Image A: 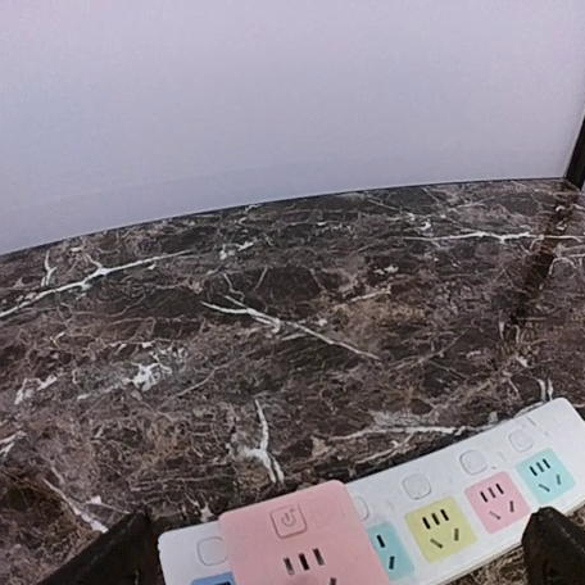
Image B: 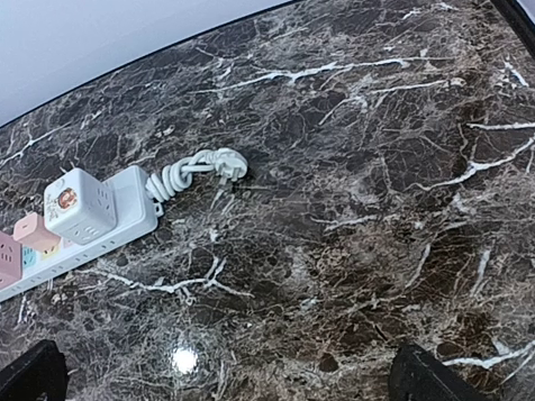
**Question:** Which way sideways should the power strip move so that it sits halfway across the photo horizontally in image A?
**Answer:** left

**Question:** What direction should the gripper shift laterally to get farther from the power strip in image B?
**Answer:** right

